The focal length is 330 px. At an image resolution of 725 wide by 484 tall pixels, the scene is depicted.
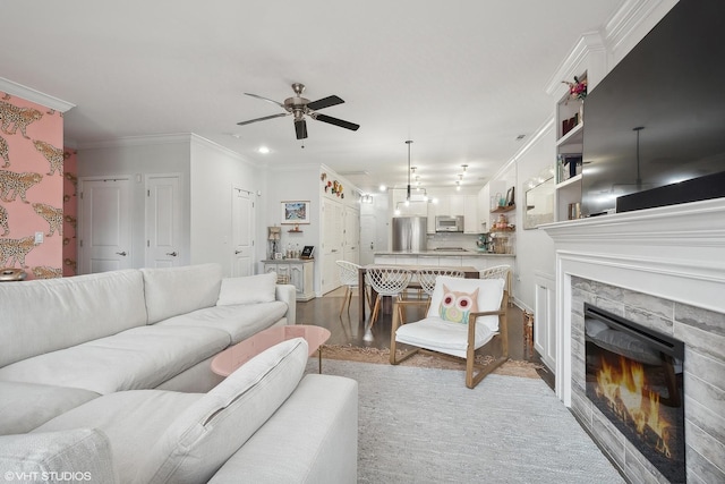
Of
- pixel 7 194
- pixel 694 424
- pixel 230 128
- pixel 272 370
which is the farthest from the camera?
pixel 230 128

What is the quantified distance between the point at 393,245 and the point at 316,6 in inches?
263

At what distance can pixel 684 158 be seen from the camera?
4.29ft

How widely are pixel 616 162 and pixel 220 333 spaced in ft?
9.10

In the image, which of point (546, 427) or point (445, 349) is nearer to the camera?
point (546, 427)

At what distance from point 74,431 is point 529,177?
5.32 meters

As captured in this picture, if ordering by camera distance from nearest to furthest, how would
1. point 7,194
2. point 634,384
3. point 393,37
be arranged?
point 634,384, point 393,37, point 7,194

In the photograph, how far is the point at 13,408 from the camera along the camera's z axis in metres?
1.23

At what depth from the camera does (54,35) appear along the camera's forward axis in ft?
7.84

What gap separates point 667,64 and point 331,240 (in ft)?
19.5

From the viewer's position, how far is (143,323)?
2582mm

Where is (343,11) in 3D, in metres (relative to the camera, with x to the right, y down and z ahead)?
(-0.12, -1.48, 2.14)

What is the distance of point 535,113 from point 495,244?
12.1 ft

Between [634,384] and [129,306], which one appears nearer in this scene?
[634,384]

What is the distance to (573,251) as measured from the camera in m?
2.13

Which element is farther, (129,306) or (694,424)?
(129,306)

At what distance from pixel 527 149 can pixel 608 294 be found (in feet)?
12.2

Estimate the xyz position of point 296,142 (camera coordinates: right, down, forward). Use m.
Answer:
(-0.98, -1.48, 4.92)

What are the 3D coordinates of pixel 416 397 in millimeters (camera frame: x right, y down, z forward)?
(374, 1079, 2311)

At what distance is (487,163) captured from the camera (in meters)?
6.15

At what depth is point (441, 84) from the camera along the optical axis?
3.10m

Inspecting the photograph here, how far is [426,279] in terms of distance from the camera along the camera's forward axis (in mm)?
4301

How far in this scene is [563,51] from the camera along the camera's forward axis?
257cm
